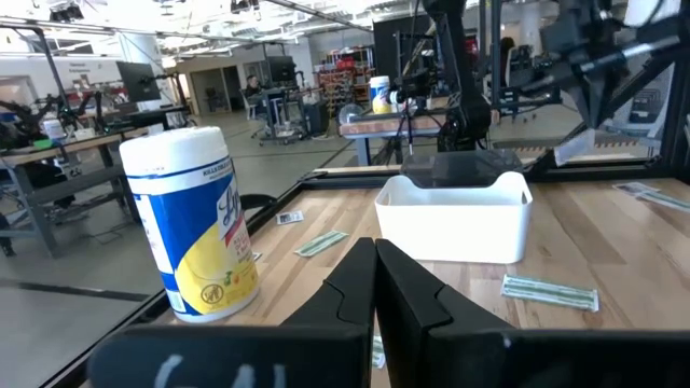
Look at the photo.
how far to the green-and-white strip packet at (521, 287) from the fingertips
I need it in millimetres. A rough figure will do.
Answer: about 338mm
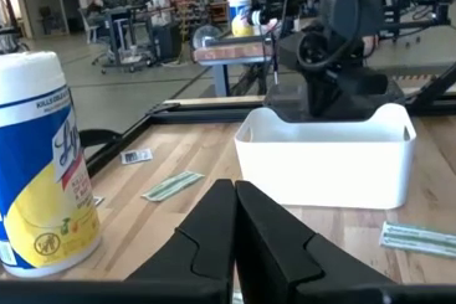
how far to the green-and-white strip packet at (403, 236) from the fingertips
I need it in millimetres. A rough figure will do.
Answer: about 338mm
